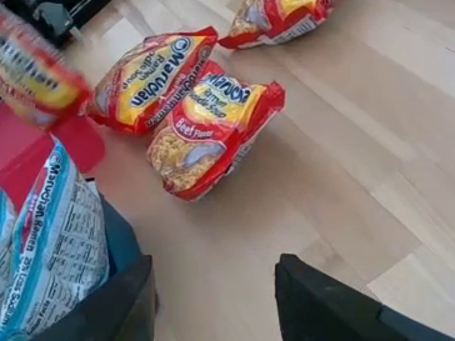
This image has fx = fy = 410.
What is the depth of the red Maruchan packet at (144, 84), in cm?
41.0
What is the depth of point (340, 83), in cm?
35.3
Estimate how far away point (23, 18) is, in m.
0.575
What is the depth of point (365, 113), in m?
0.331
